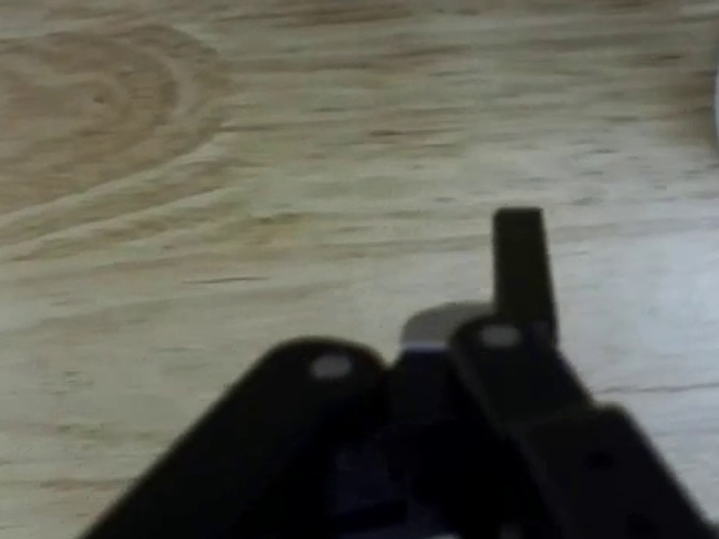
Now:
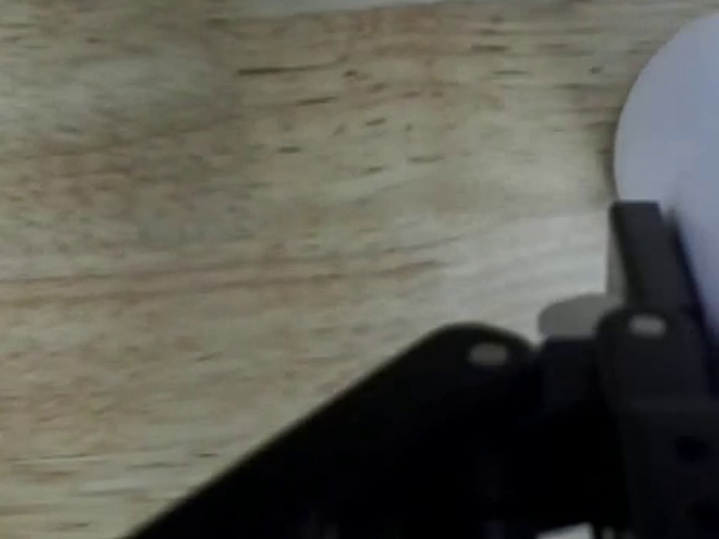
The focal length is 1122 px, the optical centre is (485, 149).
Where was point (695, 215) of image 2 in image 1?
moved
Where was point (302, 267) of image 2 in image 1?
out of view
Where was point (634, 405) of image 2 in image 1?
on the gripper
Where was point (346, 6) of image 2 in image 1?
out of view
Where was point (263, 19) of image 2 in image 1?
out of view
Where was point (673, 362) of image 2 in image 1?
on the gripper
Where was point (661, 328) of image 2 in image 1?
on the gripper
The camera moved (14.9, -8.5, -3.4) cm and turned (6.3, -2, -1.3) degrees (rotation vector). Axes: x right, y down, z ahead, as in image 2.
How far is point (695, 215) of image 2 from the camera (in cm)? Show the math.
Match in image 1: it moved, so can't triangulate
Depth by eye ≈ 16.0 cm
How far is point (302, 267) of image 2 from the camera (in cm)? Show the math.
Match in image 1: out of view, so can't triangulate
Depth by eye ≈ 26.6 cm
